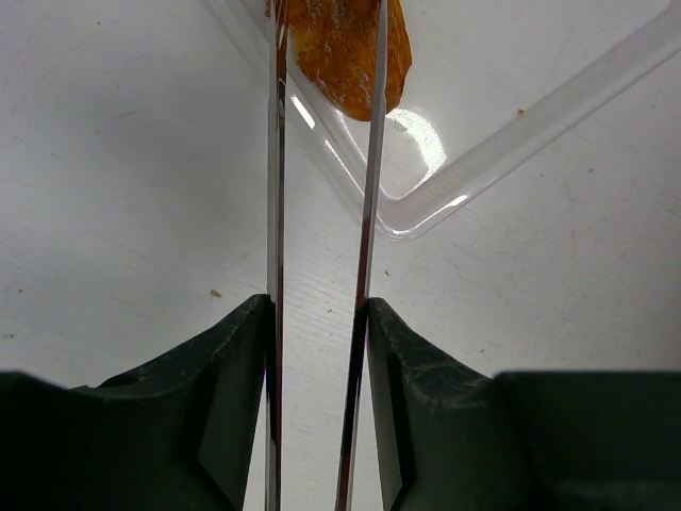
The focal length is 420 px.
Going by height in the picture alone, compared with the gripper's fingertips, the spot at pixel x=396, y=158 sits higher.
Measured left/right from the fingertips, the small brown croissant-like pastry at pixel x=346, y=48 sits 1.1cm right.
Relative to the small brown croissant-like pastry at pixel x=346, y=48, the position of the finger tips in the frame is lower.
